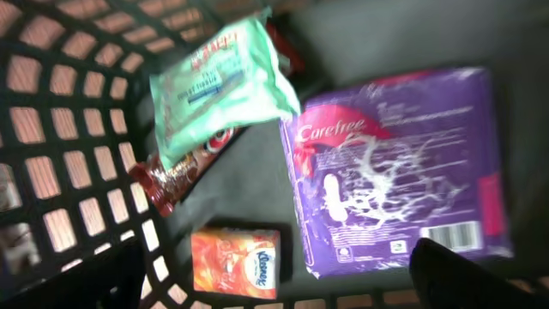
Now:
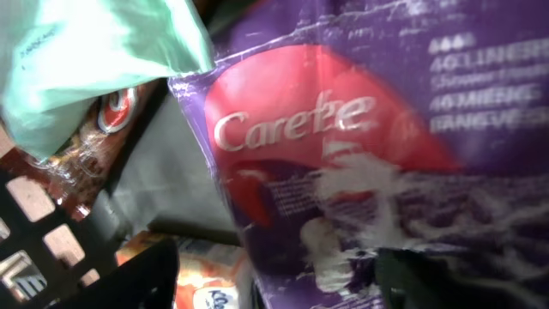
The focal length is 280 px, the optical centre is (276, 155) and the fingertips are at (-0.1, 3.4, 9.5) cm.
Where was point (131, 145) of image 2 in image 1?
[208, 167]
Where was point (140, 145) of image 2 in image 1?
[214, 167]
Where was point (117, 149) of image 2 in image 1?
[206, 166]
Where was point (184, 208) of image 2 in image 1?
[235, 208]
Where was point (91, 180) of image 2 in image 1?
[186, 184]
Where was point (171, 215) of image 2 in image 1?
[225, 213]
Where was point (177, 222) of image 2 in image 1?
[228, 218]
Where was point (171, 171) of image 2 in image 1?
[233, 183]
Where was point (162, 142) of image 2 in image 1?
[231, 164]
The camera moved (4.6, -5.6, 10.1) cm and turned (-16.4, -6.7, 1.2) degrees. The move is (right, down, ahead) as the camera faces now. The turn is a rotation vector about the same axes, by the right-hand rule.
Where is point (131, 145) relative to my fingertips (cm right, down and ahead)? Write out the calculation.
Match in image 1: (208, 167)
Lens distortion: small
With the camera's turn undone = (208, 167) rotated by (16.4, 6.7, -1.2) degrees = (240, 87)
Shift in x = 240 − 131 = 109 px
Pixels from centre = 240 − 276 = -36 px
Depth = (focal length × move right − pixels from centre × move ahead) / shift = (280 × 4.6 − (-36) × 10.1) / 109 = (1288 − (-363.6)) / 109 = 1651.6 / 109 = 15.2 cm
Right of the camera = (x − centre x) × depth / focal length = (131 − 276) × 15.2 / 280 = -7.9 cm
Down from the camera = (y − centre y) × depth / focal length = (145 − 155) × 15.2 / 280 = -0.5 cm
From the fingertips = (right, down, depth) − fingertips = (-7.9, -0.5, 15.2) − (-0.1, 3.4, 9.5) = (-7.8, -3.9, 5.7) cm
Between the fingers? no
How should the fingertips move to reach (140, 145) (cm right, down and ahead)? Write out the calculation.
Match in image 1: (214, 167)
Lens distortion: small
With the camera's turn undone = (214, 167) rotated by (16.4, 6.7, -1.2) degrees = (246, 87)
Shift in x = 246 − 140 = 106 px
Pixels from centre = 246 − 276 = -30 px
Depth = (focal length × move right − pixels from centre × move ahead) / shift = (280 × 4.6 − (-30) × 10.1) / 106 = (1288 − (-303)) / 106 = 1591 / 106 = 15.0 cm
Right of the camera = (x − centre x) × depth / focal length = (140 − 276) × 15.0 / 280 = -7.3 cm
Down from the camera = (y − centre y) × depth / focal length = (145 − 155) × 15.0 / 280 = -0.5 cm
From the fingertips = (right, down, depth) − fingertips = (-7.3, -0.5, 15.0) − (-0.1, 3.4, 9.5) = (-7.2, -3.9, 5.5) cm
Between the fingers? no
